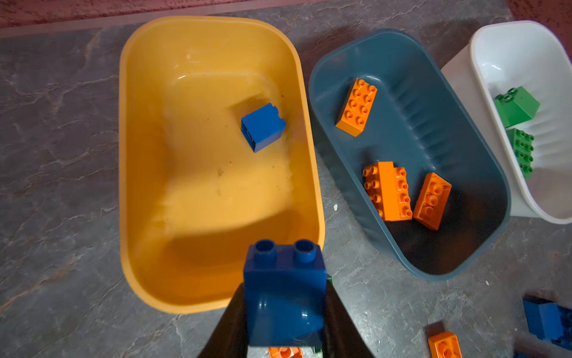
The horizontal direction the green lego at 517,106 must move in the image to reach the orange lego at 354,115 is left.
The yellow container at 207,197 lies, in relation to the orange lego at 354,115, on the left side of it in the image.
In this photo, the way the green lego at 517,106 must go, left or right, to reach the blue lego at 284,270 is left.
With the blue lego at 284,270 as reference, camera depth of the orange lego at 354,115: farther.
the depth move for the yellow container at 207,197 to reach the blue lego at 284,270, relative to the camera, is closer
Toward the orange lego at 354,115, the yellow container at 207,197 must move in the image in this vertical direction: up.
the depth move for the green lego at 517,106 to reach the blue lego at 284,270, relative to the camera, is closer
